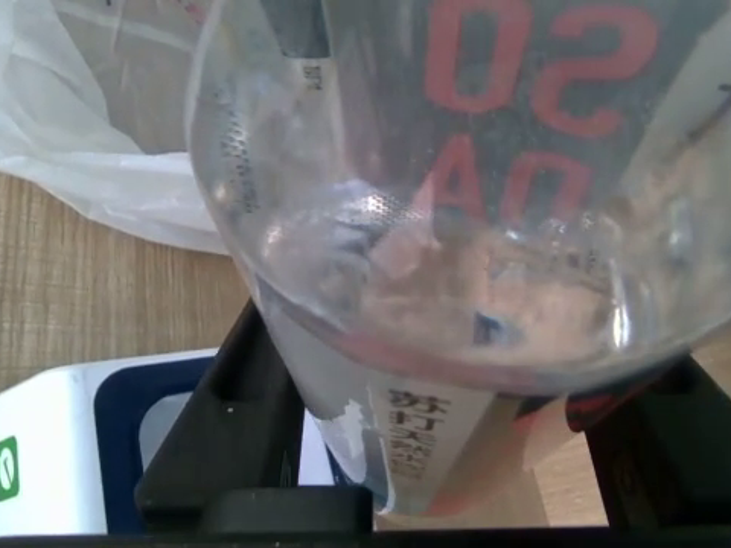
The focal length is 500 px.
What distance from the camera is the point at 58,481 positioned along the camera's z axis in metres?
0.158

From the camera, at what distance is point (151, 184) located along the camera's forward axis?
0.736 ft

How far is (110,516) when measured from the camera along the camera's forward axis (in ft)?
0.522

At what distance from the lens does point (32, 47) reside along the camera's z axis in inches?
9.15

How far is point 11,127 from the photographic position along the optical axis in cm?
19.4

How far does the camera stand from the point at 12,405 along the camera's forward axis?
17.2 centimetres

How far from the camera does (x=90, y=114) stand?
0.246m

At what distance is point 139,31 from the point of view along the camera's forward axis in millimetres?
289

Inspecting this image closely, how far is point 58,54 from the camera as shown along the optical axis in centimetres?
24.4
